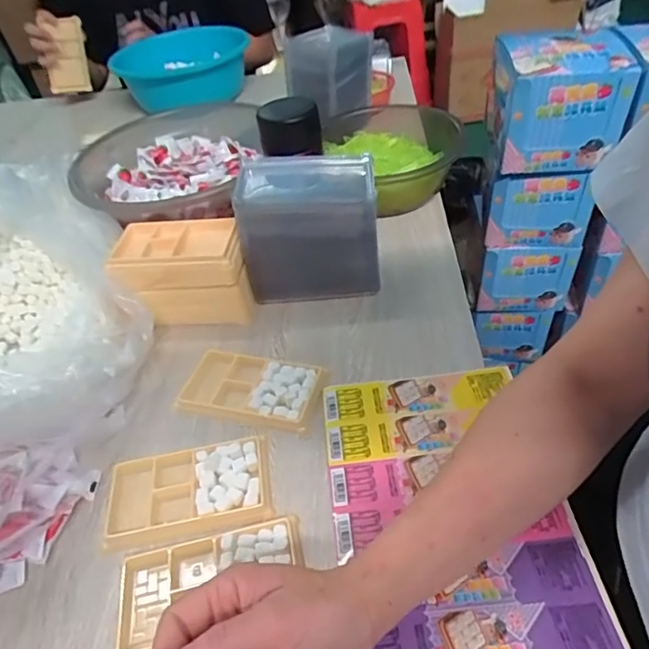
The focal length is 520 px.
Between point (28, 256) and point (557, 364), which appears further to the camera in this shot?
point (28, 256)

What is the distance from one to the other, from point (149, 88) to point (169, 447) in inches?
32.82

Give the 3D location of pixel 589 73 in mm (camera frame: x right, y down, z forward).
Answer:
(332, -314, 654)

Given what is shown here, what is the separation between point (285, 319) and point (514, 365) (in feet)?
1.965

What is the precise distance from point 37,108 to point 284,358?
119.1 cm

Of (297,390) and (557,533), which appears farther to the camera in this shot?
(297,390)

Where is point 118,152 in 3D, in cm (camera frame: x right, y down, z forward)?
(-34.3, -28.6, 86.9)

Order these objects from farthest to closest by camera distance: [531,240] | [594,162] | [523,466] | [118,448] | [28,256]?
[531,240] > [594,162] > [28,256] > [118,448] > [523,466]

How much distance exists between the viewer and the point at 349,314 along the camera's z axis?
577 mm

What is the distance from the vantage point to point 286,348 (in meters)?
0.544

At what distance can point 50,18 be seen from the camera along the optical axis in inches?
42.78

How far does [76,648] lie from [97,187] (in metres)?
0.606

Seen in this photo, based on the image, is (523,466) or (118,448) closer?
(523,466)

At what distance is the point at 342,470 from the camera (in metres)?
0.431

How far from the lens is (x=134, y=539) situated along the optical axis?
408 millimetres

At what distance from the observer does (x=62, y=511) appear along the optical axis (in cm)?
43.6

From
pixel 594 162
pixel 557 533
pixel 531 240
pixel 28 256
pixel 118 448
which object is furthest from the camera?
pixel 531 240

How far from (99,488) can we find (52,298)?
0.935 feet

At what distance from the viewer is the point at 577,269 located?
2.777 ft

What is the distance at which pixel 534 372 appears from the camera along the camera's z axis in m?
0.361

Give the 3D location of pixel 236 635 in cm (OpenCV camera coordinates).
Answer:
(-4.4, 15.5, 26.1)

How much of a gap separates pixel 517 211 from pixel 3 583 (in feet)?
2.497

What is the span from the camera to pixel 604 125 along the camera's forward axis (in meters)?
0.690
